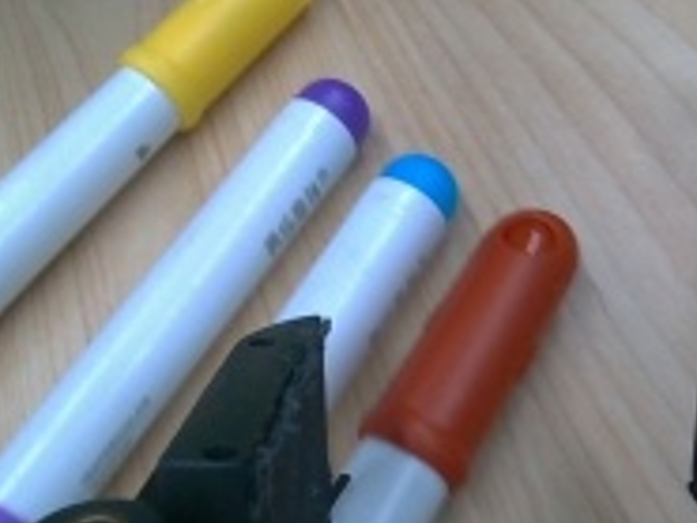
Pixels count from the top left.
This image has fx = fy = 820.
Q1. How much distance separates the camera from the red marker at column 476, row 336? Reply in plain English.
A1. The camera depth at the red marker at column 476, row 336 is 4.7 inches.

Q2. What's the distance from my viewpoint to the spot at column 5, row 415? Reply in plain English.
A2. The spot at column 5, row 415 is at a depth of 5.4 inches.

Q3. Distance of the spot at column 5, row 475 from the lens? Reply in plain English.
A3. The range from the camera to the spot at column 5, row 475 is 4.6 inches.

